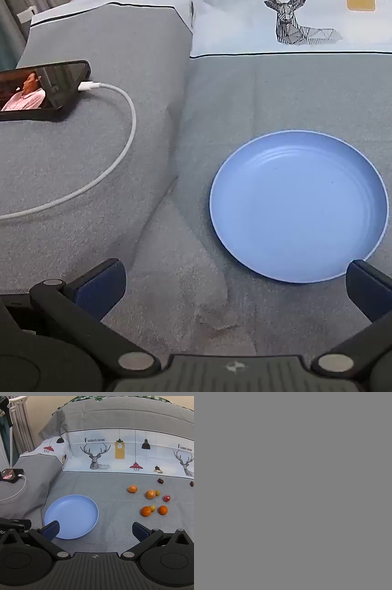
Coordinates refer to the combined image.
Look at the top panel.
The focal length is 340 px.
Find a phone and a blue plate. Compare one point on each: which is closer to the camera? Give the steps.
Phone: pixel (27, 92), depth: about 29.7 cm
Blue plate: pixel (298, 206), depth: about 38.2 cm
Comparison: 29.7 < 38.2
Closer to the camera: phone
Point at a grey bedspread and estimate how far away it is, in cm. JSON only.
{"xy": [285, 90], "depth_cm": 50.8}
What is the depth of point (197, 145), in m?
0.456
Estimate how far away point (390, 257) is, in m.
0.335
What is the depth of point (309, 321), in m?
0.310
